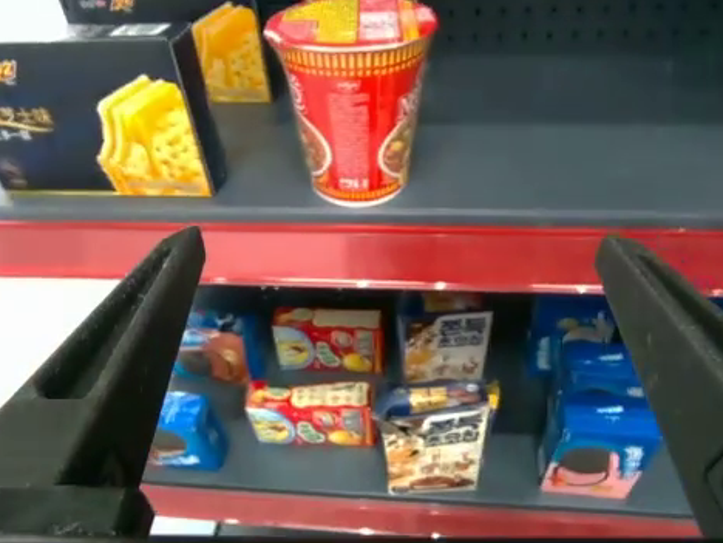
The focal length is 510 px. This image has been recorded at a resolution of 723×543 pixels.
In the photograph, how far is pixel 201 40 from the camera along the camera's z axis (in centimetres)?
39.9

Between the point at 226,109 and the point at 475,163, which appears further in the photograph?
the point at 226,109

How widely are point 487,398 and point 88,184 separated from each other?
0.38 m

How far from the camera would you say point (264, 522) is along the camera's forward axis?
0.59m

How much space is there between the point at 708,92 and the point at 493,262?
277mm

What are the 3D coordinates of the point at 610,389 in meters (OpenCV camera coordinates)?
(0.259, 0.122, 0.521)

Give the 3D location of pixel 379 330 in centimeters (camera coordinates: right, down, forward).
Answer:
(2.2, 7.3, 63.5)

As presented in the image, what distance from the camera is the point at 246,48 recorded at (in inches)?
15.79

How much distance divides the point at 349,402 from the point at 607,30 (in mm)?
459

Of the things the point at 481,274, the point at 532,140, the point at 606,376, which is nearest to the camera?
the point at 481,274

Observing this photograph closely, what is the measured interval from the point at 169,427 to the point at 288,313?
0.639ft

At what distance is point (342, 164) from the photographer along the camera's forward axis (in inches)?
11.46

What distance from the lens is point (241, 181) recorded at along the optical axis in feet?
1.10

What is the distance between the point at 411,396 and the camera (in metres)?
0.49

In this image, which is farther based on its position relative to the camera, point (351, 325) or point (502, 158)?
point (351, 325)

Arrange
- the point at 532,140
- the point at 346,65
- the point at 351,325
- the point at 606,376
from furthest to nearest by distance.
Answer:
the point at 351,325 → the point at 606,376 → the point at 532,140 → the point at 346,65

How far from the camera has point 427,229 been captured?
0.978 feet

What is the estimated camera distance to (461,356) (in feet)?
2.00

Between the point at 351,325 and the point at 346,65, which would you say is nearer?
the point at 346,65

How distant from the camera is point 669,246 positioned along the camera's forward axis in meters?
0.30

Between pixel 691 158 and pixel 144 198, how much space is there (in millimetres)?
363

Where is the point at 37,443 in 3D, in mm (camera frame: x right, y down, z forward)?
(-44, 24, 68)

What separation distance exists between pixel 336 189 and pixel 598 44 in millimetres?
355
